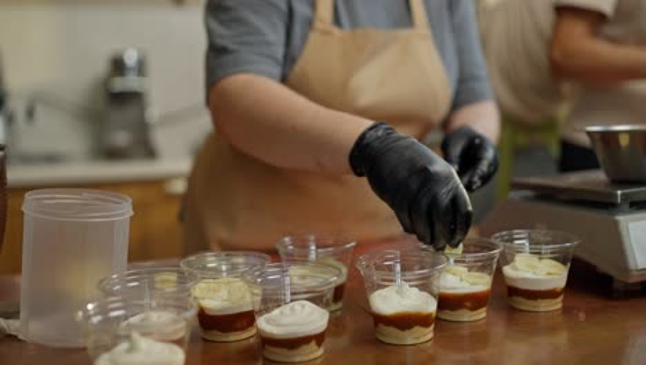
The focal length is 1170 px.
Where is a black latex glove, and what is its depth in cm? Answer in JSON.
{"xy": [413, 184], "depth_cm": 125.5}
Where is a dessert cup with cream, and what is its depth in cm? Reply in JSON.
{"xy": [149, 282], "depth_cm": 120.9}
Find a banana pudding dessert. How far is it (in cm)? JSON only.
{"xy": [403, 314], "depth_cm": 119.3}
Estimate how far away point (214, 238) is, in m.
1.709
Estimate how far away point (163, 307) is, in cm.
113.8
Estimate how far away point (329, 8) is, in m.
1.615
